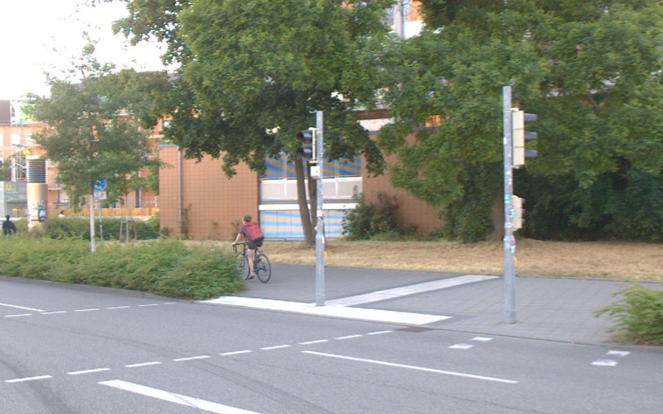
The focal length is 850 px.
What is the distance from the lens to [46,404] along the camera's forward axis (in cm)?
726

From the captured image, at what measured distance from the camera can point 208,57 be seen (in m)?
21.8

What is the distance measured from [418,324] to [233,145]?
16.3 meters

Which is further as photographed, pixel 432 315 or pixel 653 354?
pixel 432 315

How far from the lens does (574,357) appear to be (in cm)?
1011

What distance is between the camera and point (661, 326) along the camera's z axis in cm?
1104

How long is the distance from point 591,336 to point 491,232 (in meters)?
15.5

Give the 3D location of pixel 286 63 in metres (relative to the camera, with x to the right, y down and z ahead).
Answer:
(-1.12, -3.38, 21.10)

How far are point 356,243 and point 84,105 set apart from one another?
12.5 metres

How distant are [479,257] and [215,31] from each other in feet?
29.5

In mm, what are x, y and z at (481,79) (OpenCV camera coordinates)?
(3648, -2969, 21041)

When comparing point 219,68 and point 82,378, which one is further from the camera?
point 219,68

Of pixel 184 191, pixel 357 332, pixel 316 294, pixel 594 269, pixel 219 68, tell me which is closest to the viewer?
pixel 357 332

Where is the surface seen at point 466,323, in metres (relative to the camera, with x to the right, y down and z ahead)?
(2.11, 1.73, 13.42)

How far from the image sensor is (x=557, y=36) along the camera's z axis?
22371 millimetres

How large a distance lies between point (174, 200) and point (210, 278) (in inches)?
1088

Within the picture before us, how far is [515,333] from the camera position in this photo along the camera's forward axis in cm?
1217

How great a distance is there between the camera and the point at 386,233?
36.8 metres

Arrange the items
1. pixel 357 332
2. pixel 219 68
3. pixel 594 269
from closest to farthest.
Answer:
pixel 357 332
pixel 594 269
pixel 219 68

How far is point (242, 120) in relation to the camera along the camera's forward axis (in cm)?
2583

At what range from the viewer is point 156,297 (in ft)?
60.2

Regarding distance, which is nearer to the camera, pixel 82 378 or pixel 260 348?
pixel 82 378

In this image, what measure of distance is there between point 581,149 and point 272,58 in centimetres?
815
